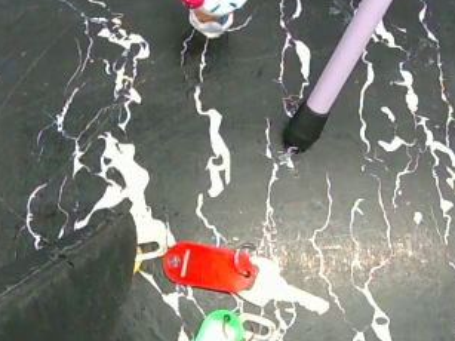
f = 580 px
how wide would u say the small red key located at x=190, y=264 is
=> 2.1 cm
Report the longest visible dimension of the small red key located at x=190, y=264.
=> 5.0 cm
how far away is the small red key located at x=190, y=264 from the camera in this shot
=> 31.2 cm
